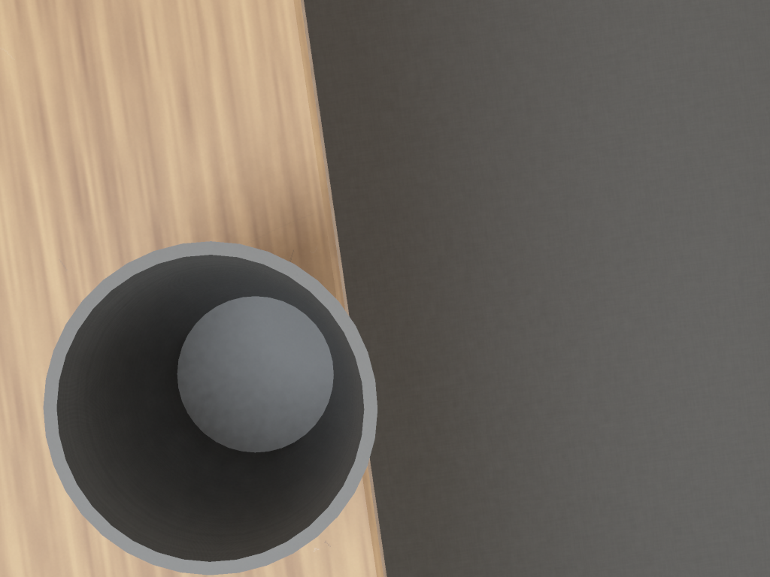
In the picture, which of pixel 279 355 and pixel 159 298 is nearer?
pixel 159 298

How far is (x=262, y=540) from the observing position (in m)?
0.334

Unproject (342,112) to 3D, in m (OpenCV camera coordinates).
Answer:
(-0.033, -0.139, 1.138)

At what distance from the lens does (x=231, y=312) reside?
1.407 feet

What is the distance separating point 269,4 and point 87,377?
0.142 meters

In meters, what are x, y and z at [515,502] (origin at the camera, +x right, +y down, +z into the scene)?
(0.103, 0.169, 1.141)

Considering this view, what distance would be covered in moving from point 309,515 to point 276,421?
0.098 meters

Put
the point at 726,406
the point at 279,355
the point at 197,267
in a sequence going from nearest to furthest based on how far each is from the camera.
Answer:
the point at 197,267
the point at 279,355
the point at 726,406

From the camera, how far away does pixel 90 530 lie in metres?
0.434

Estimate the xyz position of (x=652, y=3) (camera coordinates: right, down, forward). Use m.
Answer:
(0.210, -0.224, 1.135)

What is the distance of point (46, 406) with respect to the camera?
0.324 meters

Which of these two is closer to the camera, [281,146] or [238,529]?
[238,529]

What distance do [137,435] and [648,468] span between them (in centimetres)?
81.6

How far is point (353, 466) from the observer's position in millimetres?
324

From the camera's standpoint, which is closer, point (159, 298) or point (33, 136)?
point (159, 298)

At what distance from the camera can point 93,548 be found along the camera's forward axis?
0.434m

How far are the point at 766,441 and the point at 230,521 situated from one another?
2.807ft

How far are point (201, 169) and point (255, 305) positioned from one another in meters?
0.044

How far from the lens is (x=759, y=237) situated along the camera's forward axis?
1.137m

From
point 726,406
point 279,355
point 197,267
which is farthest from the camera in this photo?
point 726,406

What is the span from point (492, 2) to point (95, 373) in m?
0.838

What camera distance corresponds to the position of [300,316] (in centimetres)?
42.9

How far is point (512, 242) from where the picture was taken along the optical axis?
1138 mm
